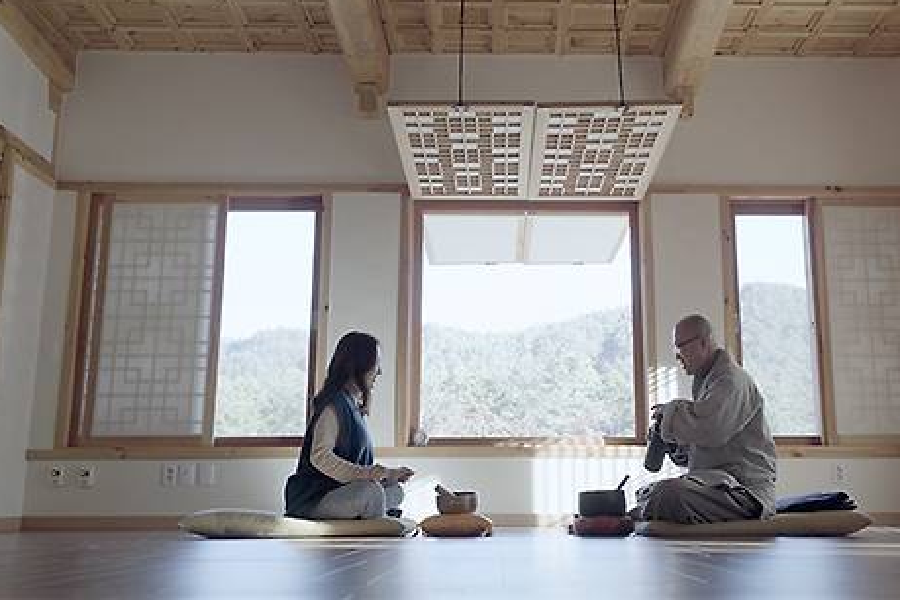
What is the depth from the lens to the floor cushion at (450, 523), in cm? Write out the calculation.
Edges: (418, 527), (492, 524)
Actual size across the view ≈ 33.2 cm
Apparent size = √((492 - 418)² + (527 - 524)²) = 74 px
Focal length ≈ 1030 px
Distance from the camera = focal length · actual size / apparent size = 1030 · 33.2 / 74 = 462.1 cm
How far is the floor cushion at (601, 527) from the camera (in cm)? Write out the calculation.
Edges: (568, 526), (635, 526)
Actual size across the view ≈ 29.1 cm
Apparent size = 635 - 568 = 67 px
Distance from the camera = focal length · actual size / apparent size = 1030 · 29.1 / 67 = 447.4 cm
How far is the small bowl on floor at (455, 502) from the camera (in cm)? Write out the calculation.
Edges: (436, 503), (479, 503)
Actual size across the view ≈ 20.1 cm
Apparent size = 479 - 436 = 43 px
Distance from the camera = focal length · actual size / apparent size = 1030 · 20.1 / 43 = 481.5 cm
